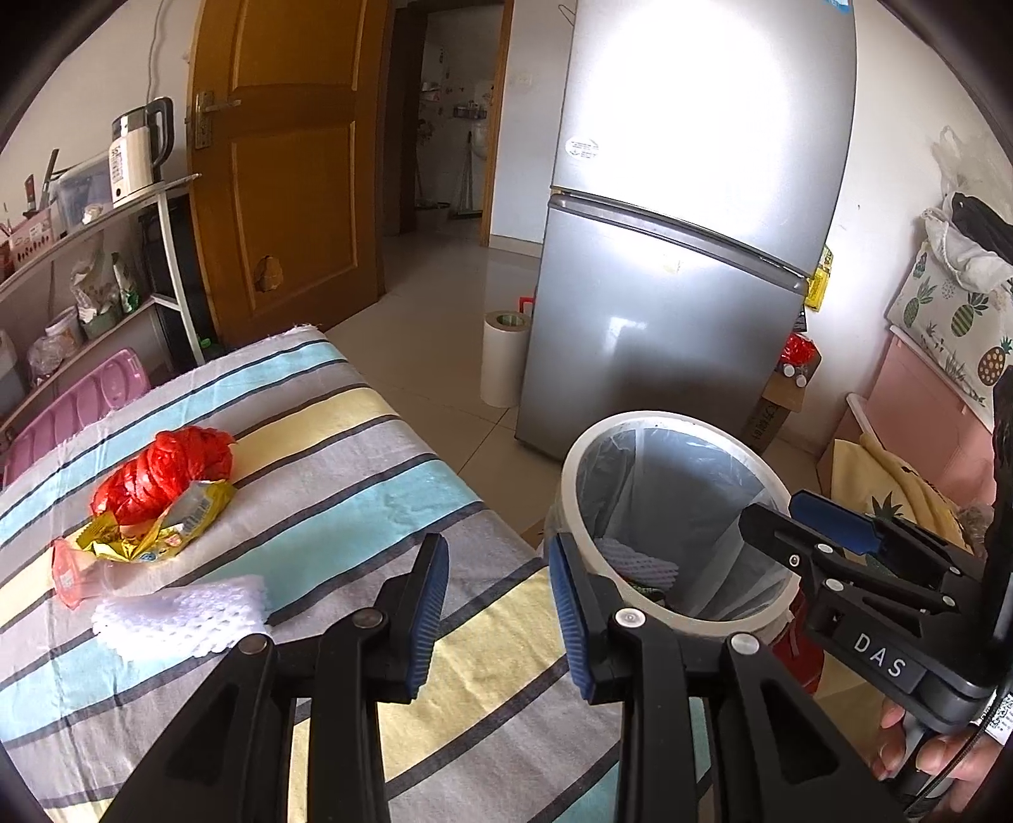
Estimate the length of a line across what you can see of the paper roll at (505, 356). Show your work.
True size ~ 27.7 cm
Edges: (503, 408), (507, 310)
Apparent size = sqrt((507 - 503)**2 + (408 - 310)**2) = 98 px
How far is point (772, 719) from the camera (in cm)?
4.4
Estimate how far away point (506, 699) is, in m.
0.149
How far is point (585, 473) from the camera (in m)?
0.361
